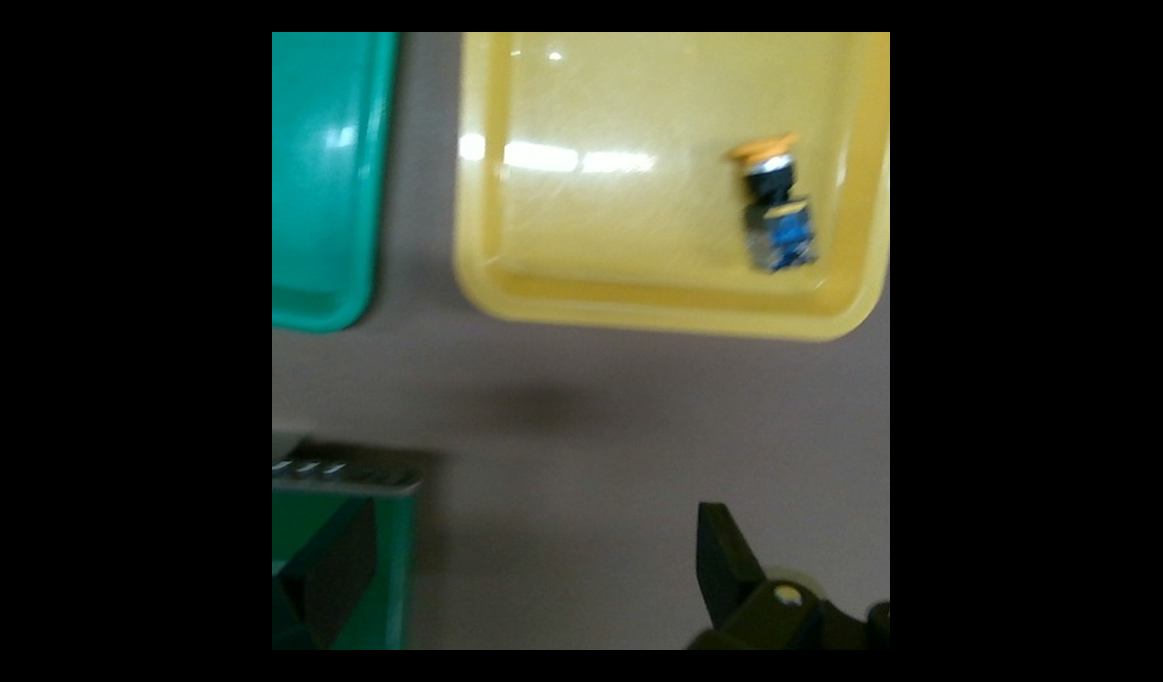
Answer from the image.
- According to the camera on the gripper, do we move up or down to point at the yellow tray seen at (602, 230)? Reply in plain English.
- It's up.
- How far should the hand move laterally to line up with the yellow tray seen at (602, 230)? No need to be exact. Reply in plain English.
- Maybe 29 mm to the right.
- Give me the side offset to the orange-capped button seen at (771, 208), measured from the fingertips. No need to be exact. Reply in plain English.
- Something like 127 mm to the right.
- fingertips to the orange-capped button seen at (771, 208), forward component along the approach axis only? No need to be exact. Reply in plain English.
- Around 172 mm forward.
